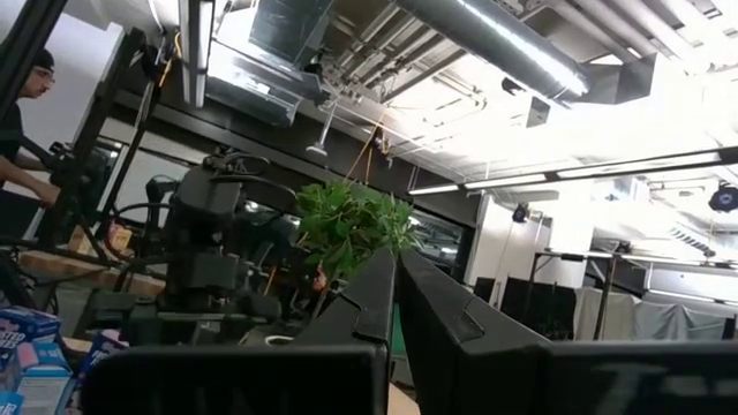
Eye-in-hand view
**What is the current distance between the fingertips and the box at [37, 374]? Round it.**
0.45 metres

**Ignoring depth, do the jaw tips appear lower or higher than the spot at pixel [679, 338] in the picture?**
higher

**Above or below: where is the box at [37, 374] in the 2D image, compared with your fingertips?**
below

